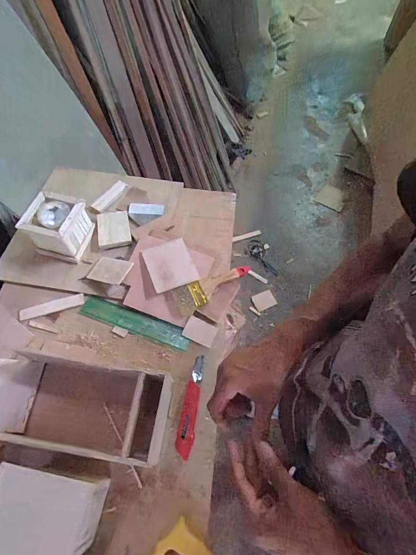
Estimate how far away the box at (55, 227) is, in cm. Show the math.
Edges: (22, 215), (92, 235)
True size across the line of sight: about 17.3 cm
Apparent size = sqrt((92 - 22)^2 + (235 - 215)^2) = 73 px
Focal length: about 300 px
Depth = focal length * true size / apparent size = 300 * 17.3 / 73 = 71.1 cm
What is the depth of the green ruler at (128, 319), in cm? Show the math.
Edges: (84, 303), (189, 343)
True size across the line of sight: about 24.9 cm
Apparent size = sqrt((189 - 84)^2 + (343 - 303)^2) = 112 px
Depth = focal length * true size / apparent size = 300 * 24.9 / 112 = 66.7 cm
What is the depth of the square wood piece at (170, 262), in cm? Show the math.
Edges: (149, 274), (191, 258)
True size across the line of sight: about 10.5 cm
Apparent size = sqrt((191 - 149)^2 + (274 - 258)^2) = 45 px
Depth = focal length * true size / apparent size = 300 * 10.5 / 45 = 70.0 cm
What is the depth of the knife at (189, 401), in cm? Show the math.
Edges: (197, 356), (182, 459)
True size across the line of sight: about 20.0 cm
Apparent size = sqrt((197 - 182)^2 + (459 - 356)^2) = 104 px
Depth = focal length * true size / apparent size = 300 * 20.0 / 104 = 57.7 cm
